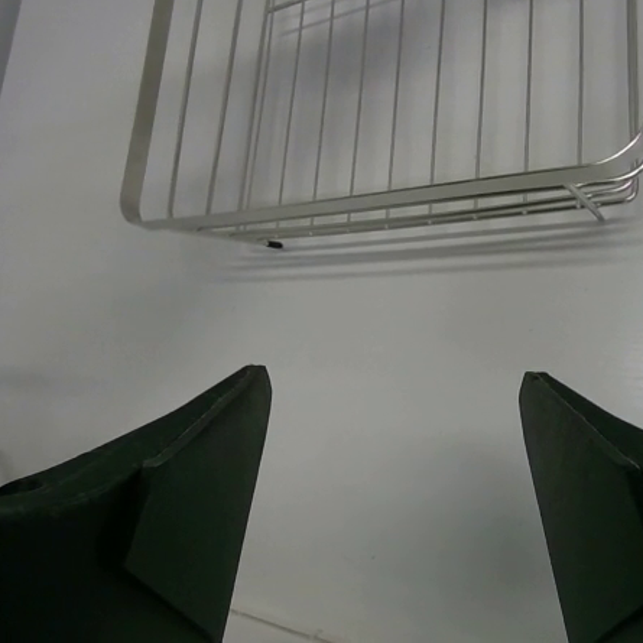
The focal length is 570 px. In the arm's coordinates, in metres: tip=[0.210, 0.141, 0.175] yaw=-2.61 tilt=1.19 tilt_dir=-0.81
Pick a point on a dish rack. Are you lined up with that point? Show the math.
Dish rack: at (330, 93)
Spot straight below the gripper: (568, 422)
Error right in the image ≈ -0.157 m
Error up in the image ≈ 0.255 m
Image right, in the arm's axes = (cos(yaw), sin(yaw)) = (cos(-2.61), sin(-2.61)) = (-0.862, -0.507)
Image up, in the arm's axes = (-sin(yaw), cos(yaw)) = (0.507, -0.862)
Move = error right · image right + error up · image up = -0.157 · (-0.862, -0.507) + 0.255 · (0.507, -0.862) = (0.265, -0.140) m
Target = tip + move = (0.210, 0.141) + (0.265, -0.140) = (0.475, 0.001) m
Length of the move = √(0.265² + (-0.140)²) = 0.300 m
Lined up (within 0.02 m)? 0.300 ≥ 0.02, so no
